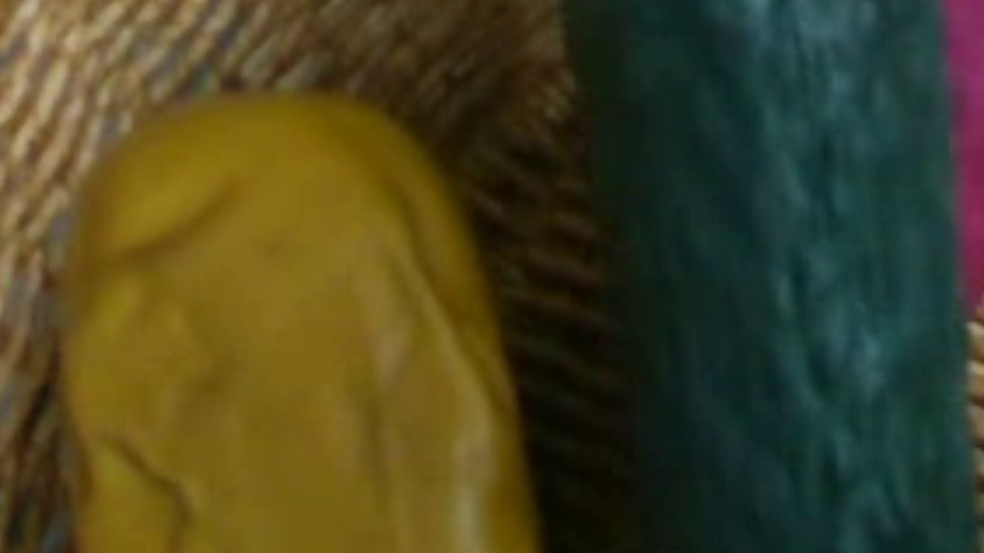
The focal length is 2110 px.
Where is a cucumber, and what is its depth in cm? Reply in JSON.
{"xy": [807, 463], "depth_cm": 19.5}
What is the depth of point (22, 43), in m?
0.251
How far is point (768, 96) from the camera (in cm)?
19.1
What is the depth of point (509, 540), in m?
0.223
